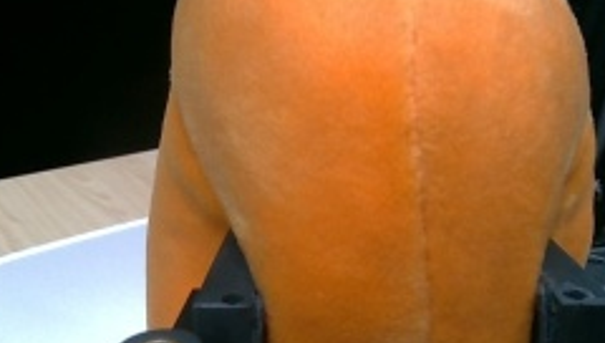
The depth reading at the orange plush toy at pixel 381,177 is 2.6 inches.
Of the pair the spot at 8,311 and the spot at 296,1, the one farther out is the spot at 8,311.
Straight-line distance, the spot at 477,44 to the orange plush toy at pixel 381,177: 0.8 inches.
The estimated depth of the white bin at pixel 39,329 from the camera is 11.1 inches.
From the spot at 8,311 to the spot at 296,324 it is 9.6 inches.
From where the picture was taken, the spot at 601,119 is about 77.8 inches away.
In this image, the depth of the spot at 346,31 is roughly 2.5 inches.
